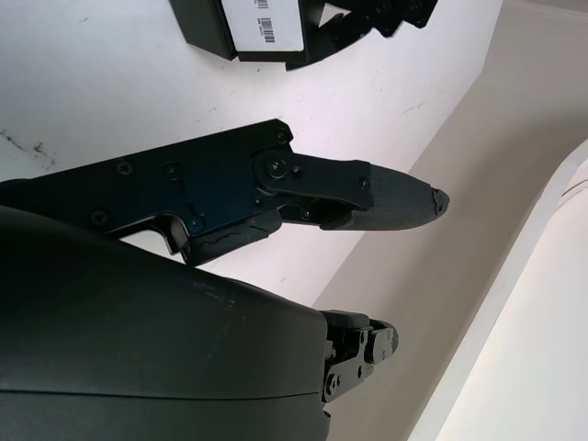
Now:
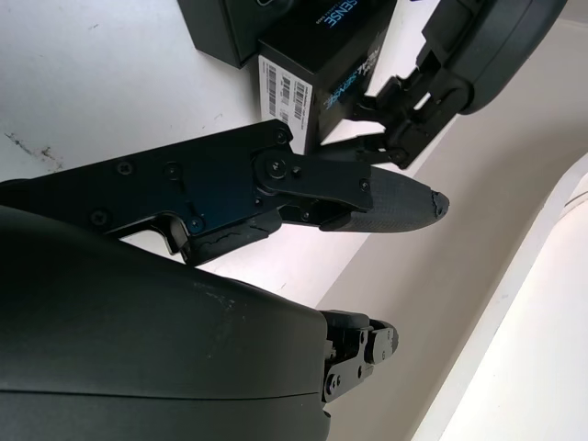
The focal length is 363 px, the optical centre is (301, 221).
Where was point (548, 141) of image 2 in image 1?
[545, 132]
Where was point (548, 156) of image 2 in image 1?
[546, 147]
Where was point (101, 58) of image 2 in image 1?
[92, 52]
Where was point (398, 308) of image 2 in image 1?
[397, 301]
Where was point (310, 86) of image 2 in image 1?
moved
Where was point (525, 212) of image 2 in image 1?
[522, 203]
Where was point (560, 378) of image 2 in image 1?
[560, 366]
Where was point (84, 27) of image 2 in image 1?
[73, 21]
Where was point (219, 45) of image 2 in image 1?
[209, 38]
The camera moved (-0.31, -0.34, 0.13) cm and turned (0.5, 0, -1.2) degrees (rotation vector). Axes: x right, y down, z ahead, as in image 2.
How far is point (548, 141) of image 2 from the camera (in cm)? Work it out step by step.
Same point in image 1: (545, 132)
Lens distortion: small
With the camera's turn undone = (545, 132) rotated by (-0.5, 0, 1.2) degrees = (546, 140)
Disparity in x = 546 - 548 = -2 px, too small to triangulate
Depth by eye ≈ 85.8 cm
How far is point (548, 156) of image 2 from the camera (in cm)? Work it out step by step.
Same point in image 1: (546, 147)
Lens distortion: small
With the camera's turn undone = (546, 147) rotated by (-0.5, 0, 1.2) degrees = (547, 155)
Disparity in x = 547 - 548 = -1 px, too small to triangulate
Depth by eye ≈ 85.1 cm
